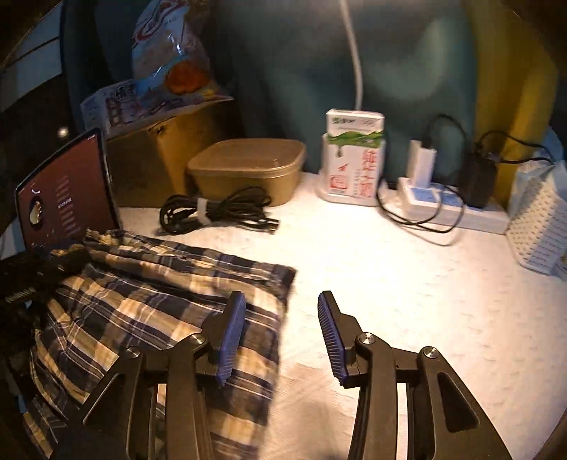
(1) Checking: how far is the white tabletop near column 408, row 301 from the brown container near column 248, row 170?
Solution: around 22.1 cm
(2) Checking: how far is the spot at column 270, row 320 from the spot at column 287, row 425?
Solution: around 7.7 cm
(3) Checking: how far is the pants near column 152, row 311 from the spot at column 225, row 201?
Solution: around 16.8 cm
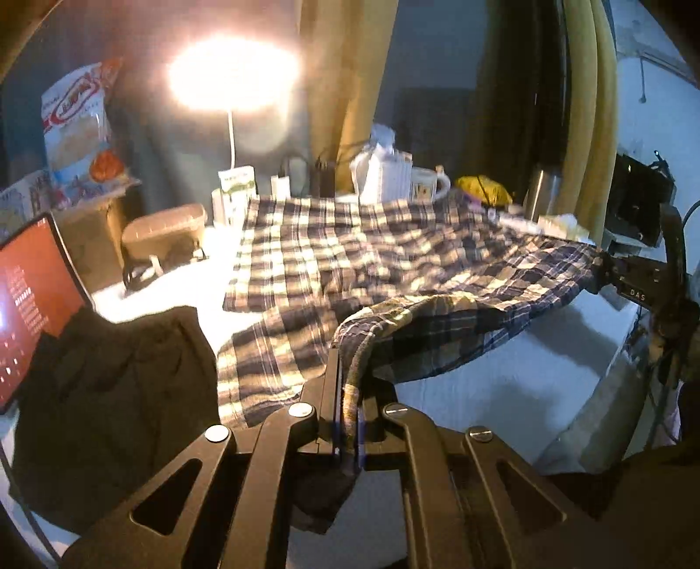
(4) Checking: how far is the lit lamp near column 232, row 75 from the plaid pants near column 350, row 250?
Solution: around 35.9 cm
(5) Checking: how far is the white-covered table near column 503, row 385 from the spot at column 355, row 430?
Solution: around 21.9 cm
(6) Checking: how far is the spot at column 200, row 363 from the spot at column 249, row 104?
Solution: around 41.2 cm
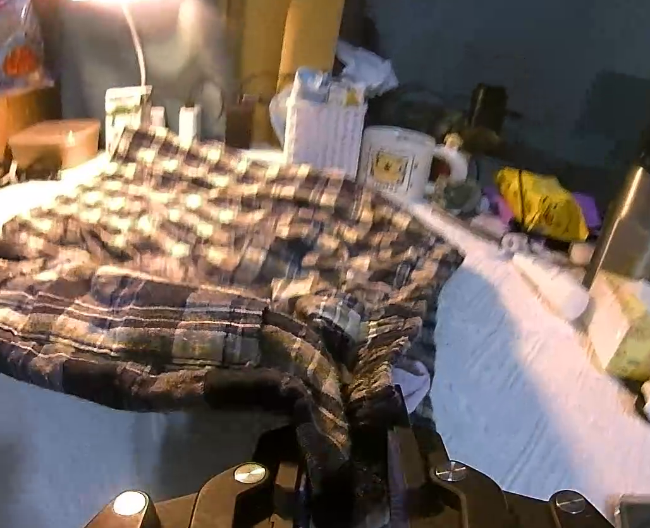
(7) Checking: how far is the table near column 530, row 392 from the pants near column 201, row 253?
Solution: around 27.9 cm
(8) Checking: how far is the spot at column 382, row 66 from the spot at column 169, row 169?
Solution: around 33.0 cm
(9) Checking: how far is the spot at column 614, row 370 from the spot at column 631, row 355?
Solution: around 1.9 cm
